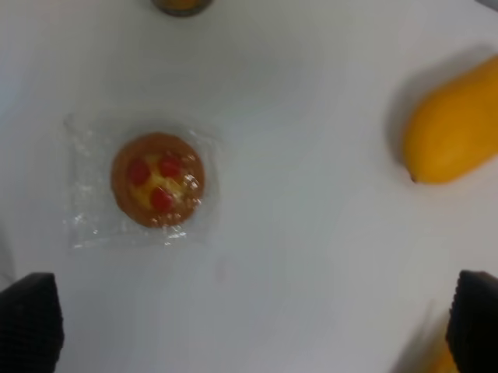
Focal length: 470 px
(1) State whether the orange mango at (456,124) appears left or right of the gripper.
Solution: Right
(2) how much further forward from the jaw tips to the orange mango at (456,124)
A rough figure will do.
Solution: 213 millimeters
